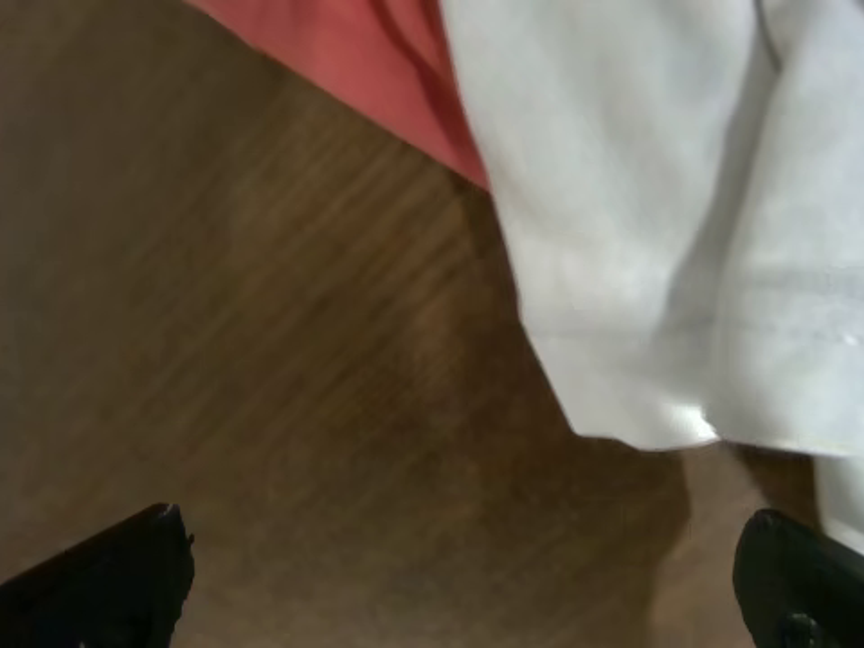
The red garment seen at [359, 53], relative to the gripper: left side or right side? left
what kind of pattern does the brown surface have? It has faint, blurry streaks like wood grain.
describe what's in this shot A blurry wrist-cam view of white and red fabric on a brown wood-look surface, with dark gripper tips at the bottom corners.
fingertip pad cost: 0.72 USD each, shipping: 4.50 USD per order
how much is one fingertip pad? 0.72 USD
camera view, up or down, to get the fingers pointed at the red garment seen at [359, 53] up
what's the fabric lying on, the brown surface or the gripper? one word Surface
